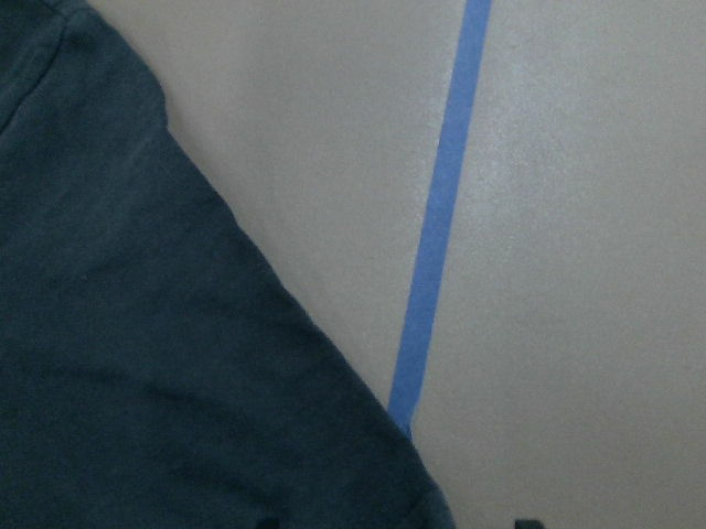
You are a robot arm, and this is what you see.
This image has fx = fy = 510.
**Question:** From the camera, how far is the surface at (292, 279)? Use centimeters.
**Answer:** That's 18.1 centimeters.

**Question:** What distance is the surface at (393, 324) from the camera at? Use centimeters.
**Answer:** It's about 17.5 centimeters away.

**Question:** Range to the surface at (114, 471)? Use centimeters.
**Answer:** I'd estimate 16.5 centimeters.

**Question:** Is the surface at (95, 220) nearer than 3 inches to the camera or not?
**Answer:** no

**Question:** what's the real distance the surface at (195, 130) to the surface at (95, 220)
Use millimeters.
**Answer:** They're about 50 millimeters apart.

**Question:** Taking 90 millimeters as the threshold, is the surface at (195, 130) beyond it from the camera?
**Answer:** yes

